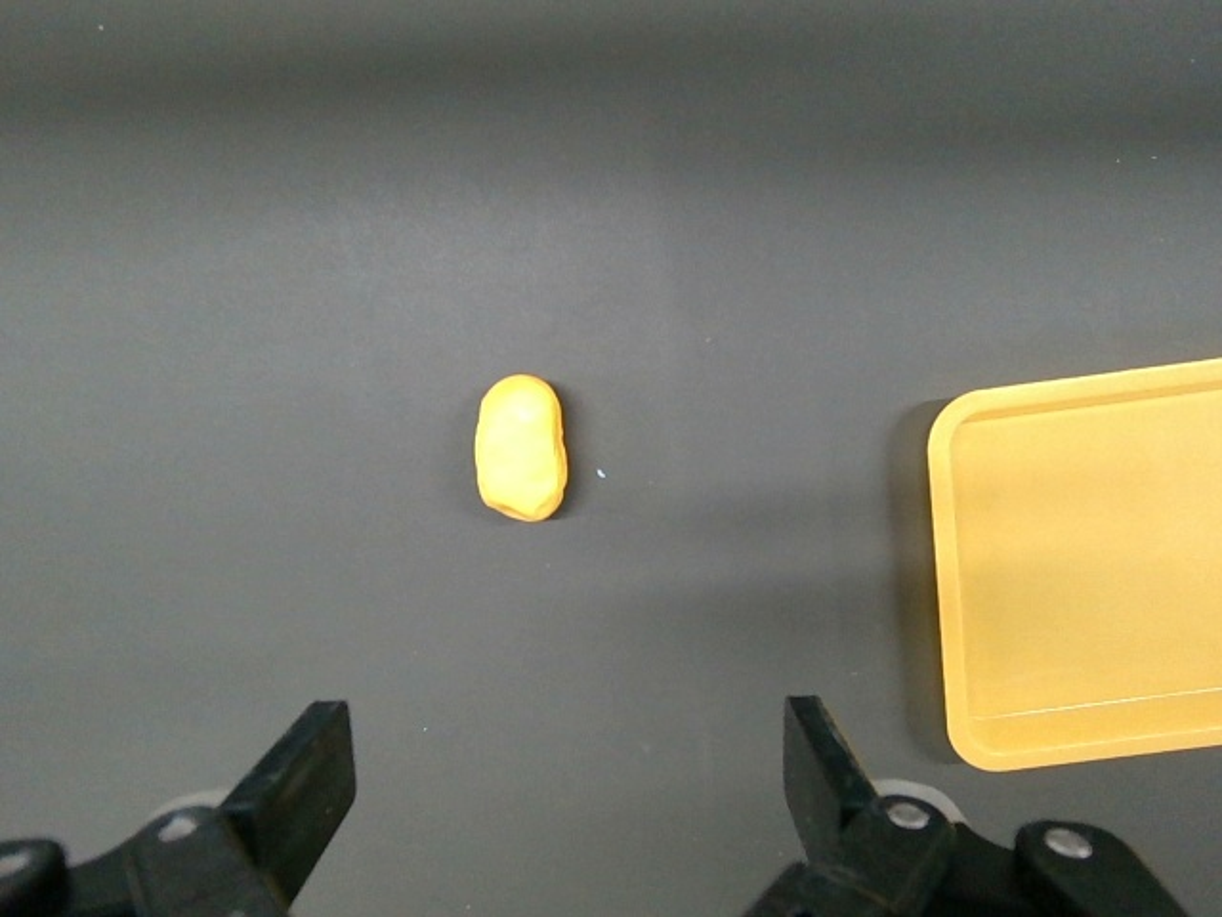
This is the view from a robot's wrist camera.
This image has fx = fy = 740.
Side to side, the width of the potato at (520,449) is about six centimetres.
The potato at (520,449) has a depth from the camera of forty-five centimetres.
